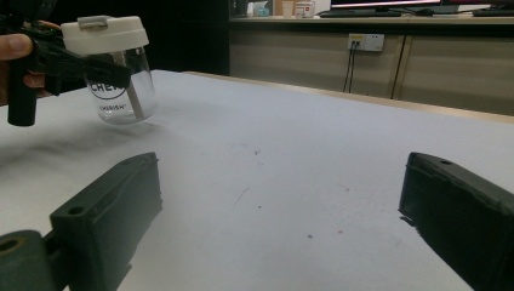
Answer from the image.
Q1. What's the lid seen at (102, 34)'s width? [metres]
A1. 0.034 metres

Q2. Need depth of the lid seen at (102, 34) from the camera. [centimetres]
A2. 26.7 centimetres

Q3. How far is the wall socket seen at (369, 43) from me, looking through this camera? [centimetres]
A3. 136.8 centimetres

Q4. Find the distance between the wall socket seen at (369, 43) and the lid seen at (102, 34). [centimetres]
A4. 139.3 centimetres

